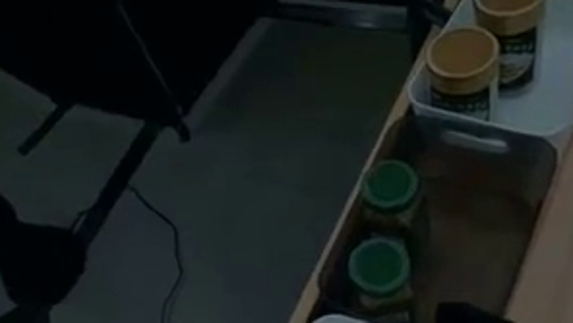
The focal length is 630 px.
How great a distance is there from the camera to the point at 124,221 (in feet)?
6.086

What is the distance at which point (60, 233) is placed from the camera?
5.937ft

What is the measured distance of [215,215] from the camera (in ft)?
5.871

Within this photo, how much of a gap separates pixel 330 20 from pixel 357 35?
11.7cm

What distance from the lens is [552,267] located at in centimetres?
56.1

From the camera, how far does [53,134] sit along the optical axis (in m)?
2.165

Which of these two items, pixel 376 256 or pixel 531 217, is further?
pixel 531 217

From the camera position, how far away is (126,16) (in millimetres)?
1656

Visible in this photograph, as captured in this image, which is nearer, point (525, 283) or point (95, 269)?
point (525, 283)

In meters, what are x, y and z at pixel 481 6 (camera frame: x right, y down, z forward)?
(0.168, -0.135, 0.599)

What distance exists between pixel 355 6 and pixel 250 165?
628 millimetres

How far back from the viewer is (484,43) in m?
0.572

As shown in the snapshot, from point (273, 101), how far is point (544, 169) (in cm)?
146.4

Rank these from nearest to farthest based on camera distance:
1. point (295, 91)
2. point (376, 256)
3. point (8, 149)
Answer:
point (376, 256) → point (295, 91) → point (8, 149)

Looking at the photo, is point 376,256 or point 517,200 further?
point 517,200

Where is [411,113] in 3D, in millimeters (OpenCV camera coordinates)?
(116, -44, 625)

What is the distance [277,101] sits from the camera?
6.502 ft

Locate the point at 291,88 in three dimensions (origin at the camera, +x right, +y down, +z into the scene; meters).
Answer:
(0.008, -0.225, 2.000)

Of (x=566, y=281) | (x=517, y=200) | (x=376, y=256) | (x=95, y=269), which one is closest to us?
(x=376, y=256)

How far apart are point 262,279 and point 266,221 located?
6.97 inches

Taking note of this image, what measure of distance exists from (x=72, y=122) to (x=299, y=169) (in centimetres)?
88.5

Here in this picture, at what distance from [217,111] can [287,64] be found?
26.8 centimetres

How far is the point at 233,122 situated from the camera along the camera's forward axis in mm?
1980
